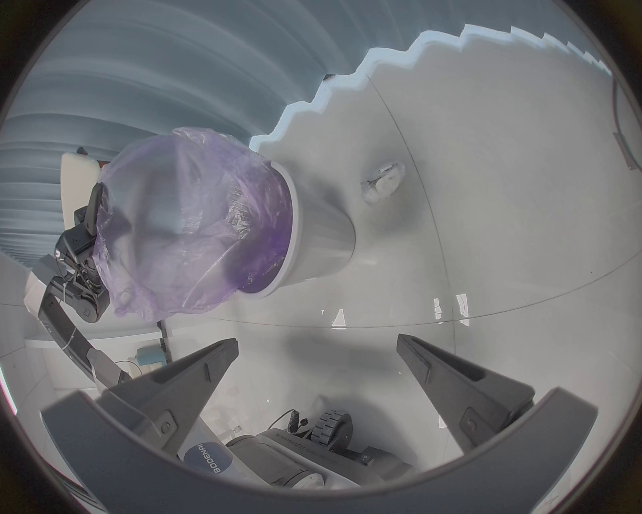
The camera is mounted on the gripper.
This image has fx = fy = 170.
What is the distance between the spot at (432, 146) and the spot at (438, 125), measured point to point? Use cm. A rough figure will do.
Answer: 6
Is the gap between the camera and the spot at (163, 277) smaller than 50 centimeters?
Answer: Yes
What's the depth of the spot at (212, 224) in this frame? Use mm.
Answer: 223
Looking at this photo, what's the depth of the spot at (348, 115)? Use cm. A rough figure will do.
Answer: 39
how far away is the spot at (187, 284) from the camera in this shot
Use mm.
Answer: 232
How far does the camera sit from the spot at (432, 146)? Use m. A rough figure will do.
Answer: 0.28
